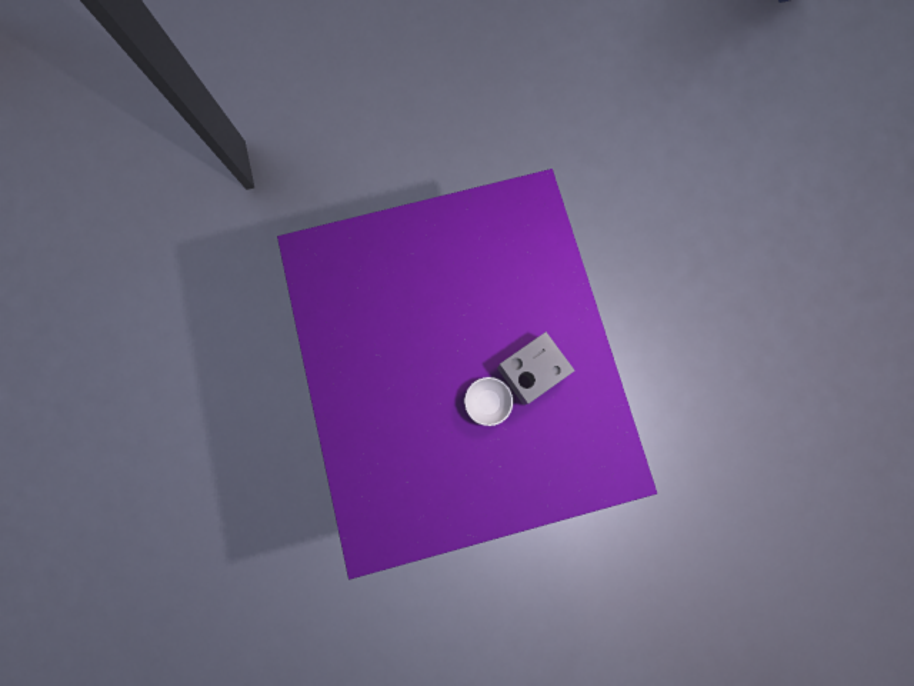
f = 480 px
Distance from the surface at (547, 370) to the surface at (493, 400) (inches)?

5.7

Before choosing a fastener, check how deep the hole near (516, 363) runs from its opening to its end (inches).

0.6

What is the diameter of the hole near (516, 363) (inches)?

1.0

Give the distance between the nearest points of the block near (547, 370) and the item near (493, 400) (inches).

0.4

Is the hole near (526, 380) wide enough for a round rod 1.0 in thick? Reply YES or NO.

YES

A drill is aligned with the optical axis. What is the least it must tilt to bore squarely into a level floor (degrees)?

10

